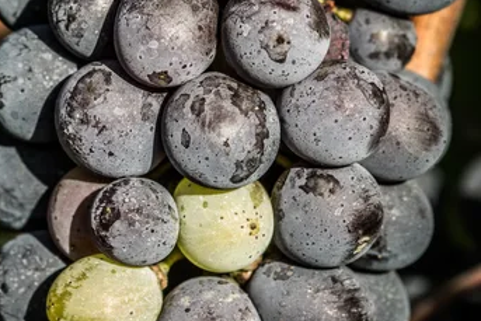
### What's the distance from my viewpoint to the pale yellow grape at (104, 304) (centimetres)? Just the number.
15.9

